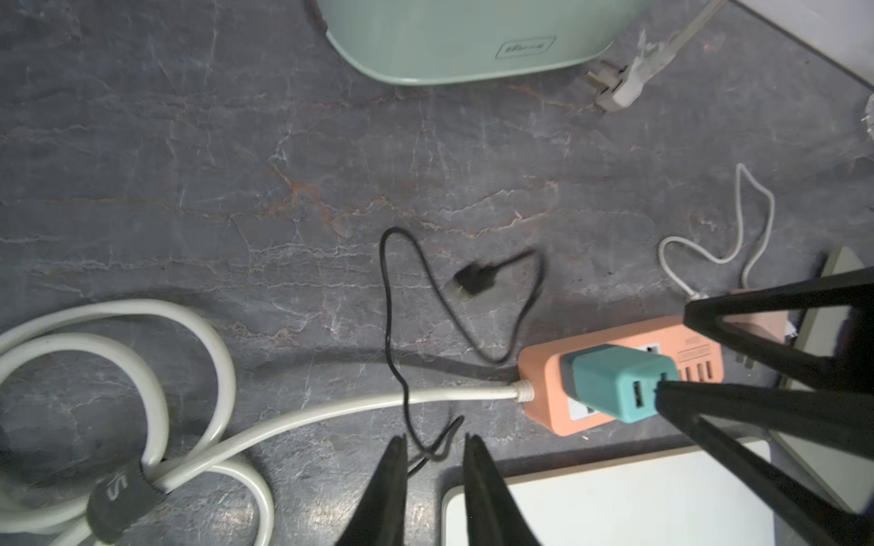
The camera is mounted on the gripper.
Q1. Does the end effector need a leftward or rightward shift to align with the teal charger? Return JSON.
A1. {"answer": "right"}

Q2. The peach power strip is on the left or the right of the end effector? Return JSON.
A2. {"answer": "right"}

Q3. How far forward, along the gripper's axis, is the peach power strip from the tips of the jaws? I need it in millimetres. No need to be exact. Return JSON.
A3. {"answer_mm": 101}

